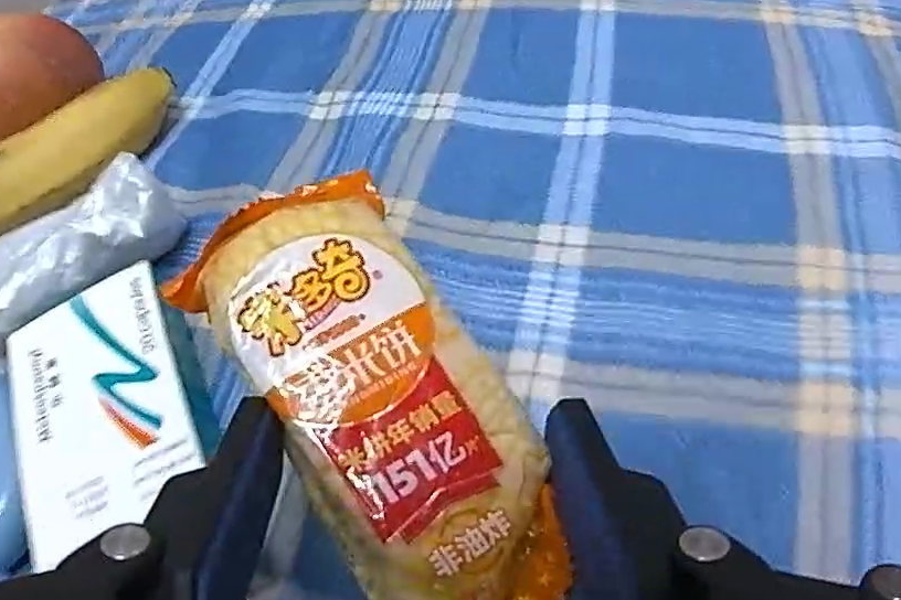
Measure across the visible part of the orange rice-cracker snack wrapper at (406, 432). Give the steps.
Physical size ≈ 4.0 cm
Edge pixels: (307, 491), (500, 377)
Apparent size = √((500 - 307)² + (491 - 377)²) = 224 px
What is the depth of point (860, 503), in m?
0.11
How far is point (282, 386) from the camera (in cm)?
11.4
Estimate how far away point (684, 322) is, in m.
0.15
